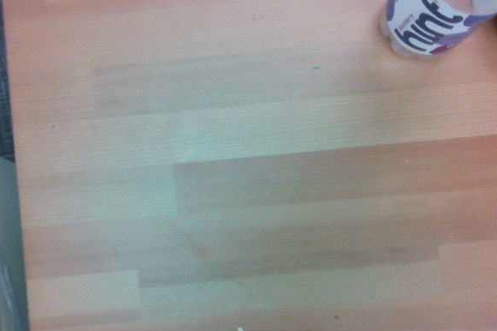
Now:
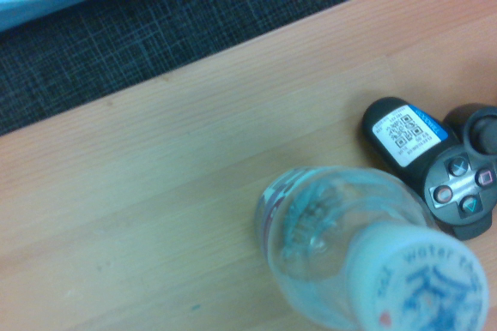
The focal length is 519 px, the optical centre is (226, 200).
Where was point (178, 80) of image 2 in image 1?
out of view
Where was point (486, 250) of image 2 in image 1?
out of view
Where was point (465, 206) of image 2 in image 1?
out of view
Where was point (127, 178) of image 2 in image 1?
out of view
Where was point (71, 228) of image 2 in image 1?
out of view
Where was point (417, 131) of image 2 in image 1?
out of view
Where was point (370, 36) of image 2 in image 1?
out of view
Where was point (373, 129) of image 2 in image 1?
out of view
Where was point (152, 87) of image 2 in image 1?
out of view
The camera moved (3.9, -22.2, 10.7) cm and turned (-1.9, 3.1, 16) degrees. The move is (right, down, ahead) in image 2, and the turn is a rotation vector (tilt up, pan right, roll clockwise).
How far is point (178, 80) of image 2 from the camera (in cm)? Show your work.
In image 1: out of view, so can't triangulate
Estimated depth: about 35.6 cm
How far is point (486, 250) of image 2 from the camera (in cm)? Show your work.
In image 1: out of view, so can't triangulate
Estimated depth: about 36.5 cm
